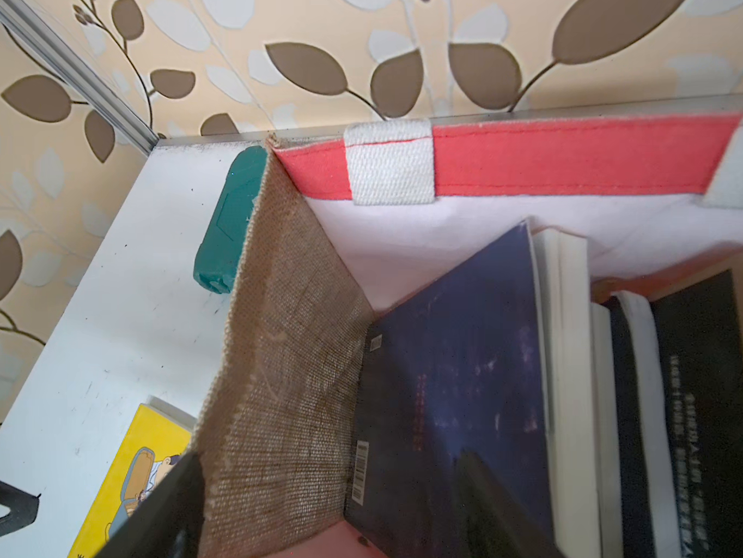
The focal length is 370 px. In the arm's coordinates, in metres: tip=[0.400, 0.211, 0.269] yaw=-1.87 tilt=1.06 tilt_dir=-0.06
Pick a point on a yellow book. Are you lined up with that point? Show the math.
Yellow book: at (156, 439)
Spot straight below the gripper: (418, 491)
Gap right in the picture ≈ -0.317 m
Gap up in the picture ≈ 0.053 m
Picture right, in the arm's axes = (cos(yaw), sin(yaw)) = (cos(-1.87), sin(-1.87)) = (-0.295, -0.956)
Picture up, in the arm's axes = (-sin(yaw), cos(yaw)) = (0.956, -0.295)
Move = gap right * picture right + gap up * picture up = -0.317 * (-0.295, -0.956) + 0.053 * (0.956, -0.295) = (0.144, 0.287) m
Target = tip + move = (0.400, 0.211) + (0.144, 0.287) = (0.544, 0.498) m
Distance to move = sqrt(0.144^2 + 0.287^2) = 0.321 m
Lined up (within 0.02 m)? 0.321 >= 0.02, so no
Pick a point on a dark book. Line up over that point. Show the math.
Dark book: at (450, 384)
Spot straight below the gripper: (418, 491)
Gap right in the picture ≈ 0.028 m
Gap up in the picture ≈ 0.045 m
Picture right, in the arm's axes = (cos(yaw), sin(yaw)) = (cos(-1.87), sin(-1.87)) = (-0.295, -0.956)
Picture up, in the arm's axes = (-sin(yaw), cos(yaw)) = (0.956, -0.295)
Move = gap right * picture right + gap up * picture up = 0.028 * (-0.295, -0.956) + 0.045 * (0.956, -0.295) = (0.035, -0.040) m
Target = tip + move = (0.400, 0.211) + (0.035, -0.040) = (0.435, 0.171) m
Distance to move = sqrt(0.035^2 + (-0.040)^2) = 0.053 m
Lined up already (within 0.02 m)? 0.053 >= 0.02, so no
